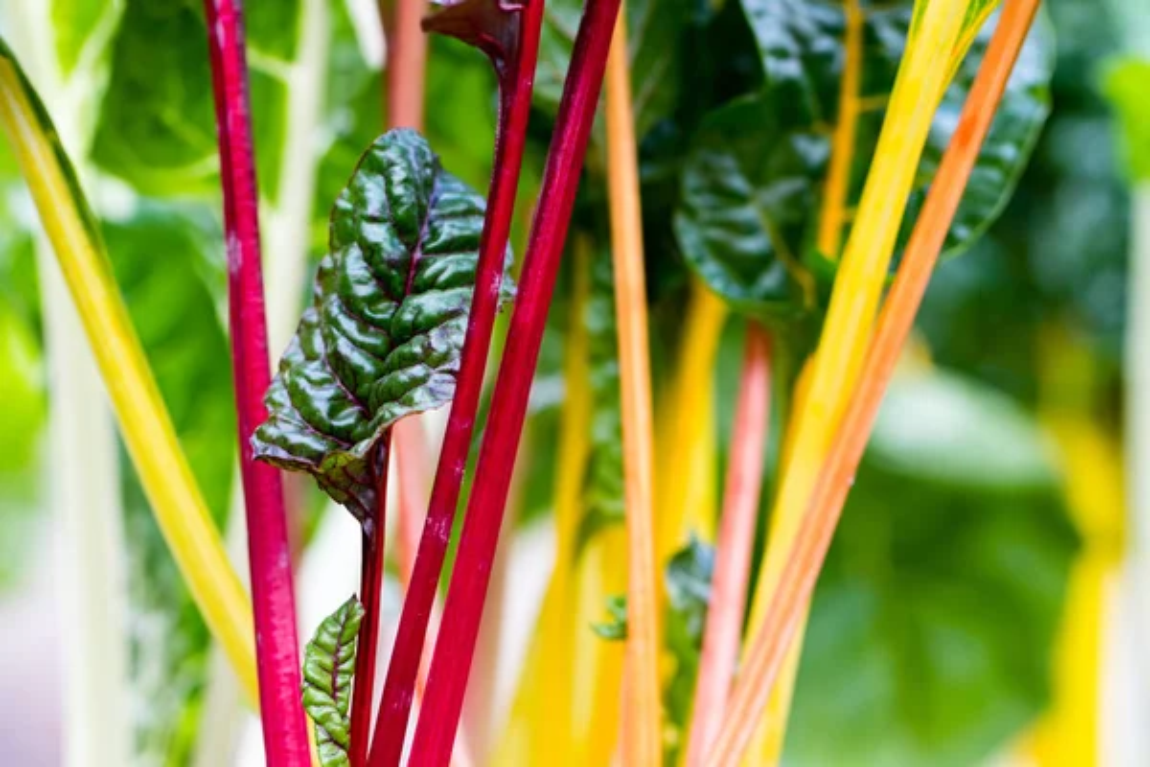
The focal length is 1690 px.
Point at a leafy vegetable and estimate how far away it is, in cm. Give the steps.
Location: (378, 319)
Opposite edges: (321, 484), (432, 154)
Apparent size = √((432 − 321)² + (484 − 154)²) = 348 px
Actual size ≈ 8.5 cm
Distance from the camera = focal length × actual size ÷ apparent size = 1690 × 8.5 ÷ 348 = 41.3 cm
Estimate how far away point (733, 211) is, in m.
0.512
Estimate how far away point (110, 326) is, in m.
0.452
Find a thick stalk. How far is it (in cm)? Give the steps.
Location: (635, 424)
Opposite edges: (623, 16), (646, 764)
Apparent size = √((646 − 623)² + (764 − 16)²) = 748 px
Actual size ≈ 20.6 cm
Distance from the camera = focal length × actual size ÷ apparent size = 1690 × 20.6 ÷ 748 = 46.5 cm
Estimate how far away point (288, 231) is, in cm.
56.0
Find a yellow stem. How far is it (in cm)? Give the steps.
Location: (690, 430)
Opposite edges: (666, 560), (702, 284)
Apparent size = √((702 − 666)² + (560 − 284)²) = 278 px
Actual size ≈ 9.1 cm
Distance from the camera = focal length × actual size ÷ apparent size = 1690 × 9.1 ÷ 278 = 55.3 cm
